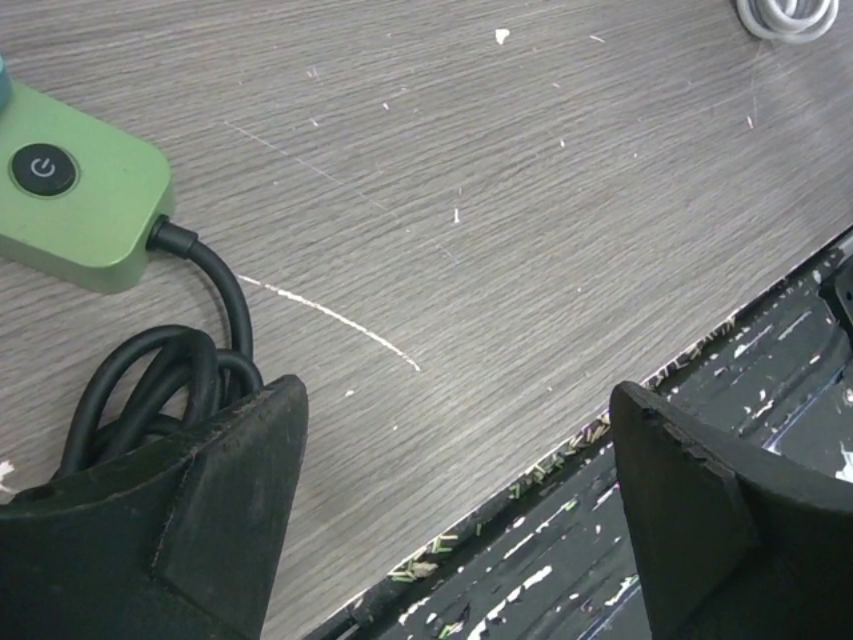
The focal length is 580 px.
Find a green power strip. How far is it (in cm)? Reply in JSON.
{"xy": [52, 196], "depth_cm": 16.9}
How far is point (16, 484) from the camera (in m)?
0.175
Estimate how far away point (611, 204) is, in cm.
30.3
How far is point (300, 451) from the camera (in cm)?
14.3
